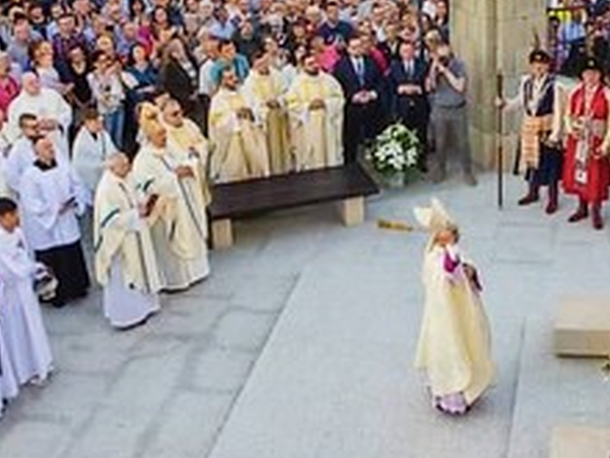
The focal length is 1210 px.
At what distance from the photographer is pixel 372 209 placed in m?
12.5

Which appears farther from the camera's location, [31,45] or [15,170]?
[31,45]

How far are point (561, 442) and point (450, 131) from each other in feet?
18.4

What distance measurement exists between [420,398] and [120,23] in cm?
754

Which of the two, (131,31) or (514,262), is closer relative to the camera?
(514,262)

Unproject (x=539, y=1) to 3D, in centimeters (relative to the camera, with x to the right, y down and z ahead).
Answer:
(243, -236, 1229)

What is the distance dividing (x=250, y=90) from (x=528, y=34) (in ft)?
9.67

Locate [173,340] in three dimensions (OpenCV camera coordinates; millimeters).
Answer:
(-1085, 916, 10541)

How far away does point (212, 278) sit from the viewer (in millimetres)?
11511

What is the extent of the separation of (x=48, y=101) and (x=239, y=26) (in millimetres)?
3209

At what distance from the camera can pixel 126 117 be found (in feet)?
45.8

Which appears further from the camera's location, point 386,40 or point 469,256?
point 386,40

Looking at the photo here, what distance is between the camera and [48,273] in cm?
1148

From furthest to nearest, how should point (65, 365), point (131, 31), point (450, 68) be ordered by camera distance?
point (131, 31), point (450, 68), point (65, 365)

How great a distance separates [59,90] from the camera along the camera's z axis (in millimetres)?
13956

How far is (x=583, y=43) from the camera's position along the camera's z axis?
518 inches

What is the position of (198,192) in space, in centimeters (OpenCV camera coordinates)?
(-95, -34, 1116)

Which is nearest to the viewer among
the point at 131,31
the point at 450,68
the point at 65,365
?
the point at 65,365

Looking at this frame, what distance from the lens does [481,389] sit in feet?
29.0

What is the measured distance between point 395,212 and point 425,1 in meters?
3.53

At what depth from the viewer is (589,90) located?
437 inches

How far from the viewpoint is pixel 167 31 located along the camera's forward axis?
14.3 m

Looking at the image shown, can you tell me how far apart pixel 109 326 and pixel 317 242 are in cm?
217
